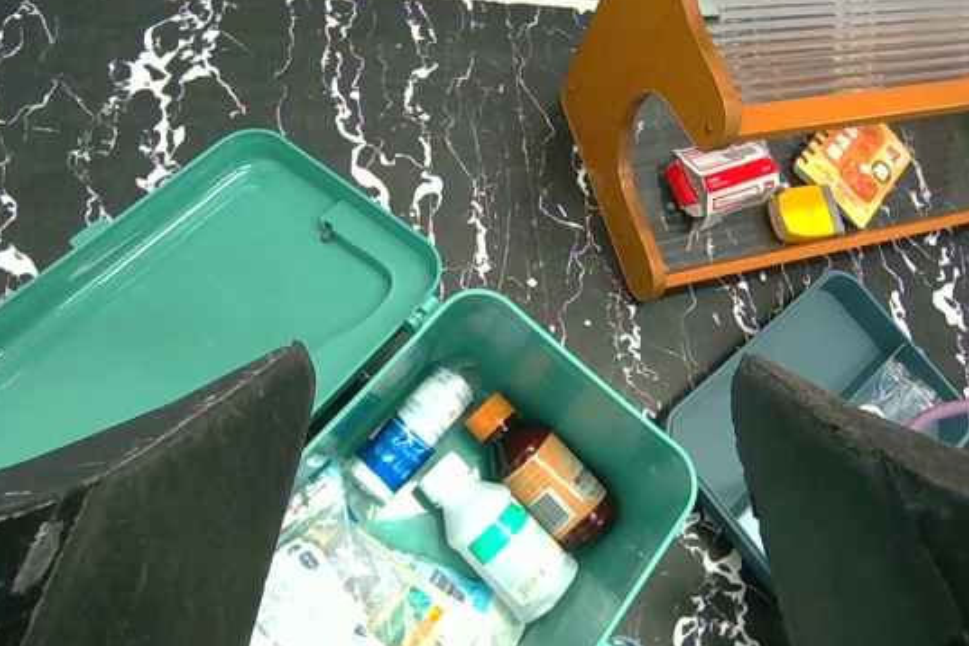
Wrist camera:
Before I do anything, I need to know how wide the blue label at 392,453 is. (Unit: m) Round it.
~0.03 meters
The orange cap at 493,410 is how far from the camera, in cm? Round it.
~42 centimeters
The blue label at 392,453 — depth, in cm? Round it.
~41 centimeters
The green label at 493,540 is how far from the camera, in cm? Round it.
~39 centimeters
